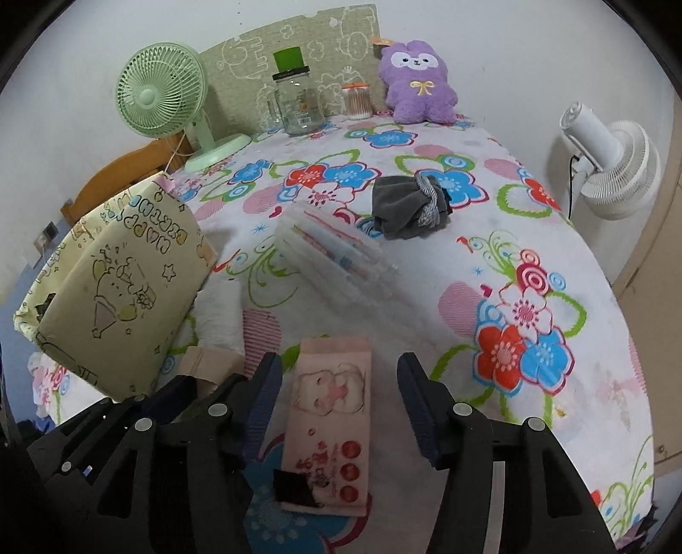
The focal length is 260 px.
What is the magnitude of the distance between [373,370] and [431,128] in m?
0.42

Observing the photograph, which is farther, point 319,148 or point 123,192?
point 319,148

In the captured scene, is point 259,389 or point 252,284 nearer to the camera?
point 259,389

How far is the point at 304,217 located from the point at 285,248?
2.9cm

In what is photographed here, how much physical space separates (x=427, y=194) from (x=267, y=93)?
0.57 metres

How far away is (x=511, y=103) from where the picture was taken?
0.41 metres

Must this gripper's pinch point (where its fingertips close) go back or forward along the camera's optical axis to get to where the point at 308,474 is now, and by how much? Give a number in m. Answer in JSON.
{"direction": "back", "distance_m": 0.031}

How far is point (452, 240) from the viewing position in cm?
18.4

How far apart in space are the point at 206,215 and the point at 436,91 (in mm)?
436

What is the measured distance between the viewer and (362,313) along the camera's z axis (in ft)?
0.52

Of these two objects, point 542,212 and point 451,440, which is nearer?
point 451,440

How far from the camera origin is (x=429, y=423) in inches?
2.85

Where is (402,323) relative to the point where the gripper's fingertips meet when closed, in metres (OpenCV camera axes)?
(0.036, -0.018, 0.019)

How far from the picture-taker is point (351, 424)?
0.11 metres

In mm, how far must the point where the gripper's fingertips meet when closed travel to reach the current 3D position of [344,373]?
6

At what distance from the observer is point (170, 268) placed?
6.49 inches

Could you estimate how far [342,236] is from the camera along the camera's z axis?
0.539 ft

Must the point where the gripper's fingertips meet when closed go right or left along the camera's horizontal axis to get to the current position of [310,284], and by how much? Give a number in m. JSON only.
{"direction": "left", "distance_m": 0.021}

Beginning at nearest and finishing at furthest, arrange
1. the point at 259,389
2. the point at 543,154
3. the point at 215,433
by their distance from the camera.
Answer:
the point at 215,433 → the point at 259,389 → the point at 543,154

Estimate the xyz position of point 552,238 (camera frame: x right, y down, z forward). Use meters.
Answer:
(0.182, -0.046, 0.166)

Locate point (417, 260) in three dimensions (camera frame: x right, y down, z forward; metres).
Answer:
(0.055, -0.022, 0.177)

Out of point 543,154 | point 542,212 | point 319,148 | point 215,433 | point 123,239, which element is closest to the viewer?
point 215,433

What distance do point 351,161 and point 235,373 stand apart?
0.944ft

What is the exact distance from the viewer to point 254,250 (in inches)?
8.71

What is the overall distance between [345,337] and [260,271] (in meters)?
0.10

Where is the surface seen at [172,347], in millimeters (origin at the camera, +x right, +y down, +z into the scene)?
(-126, 42, 168)

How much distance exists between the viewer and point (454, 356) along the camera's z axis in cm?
12.9
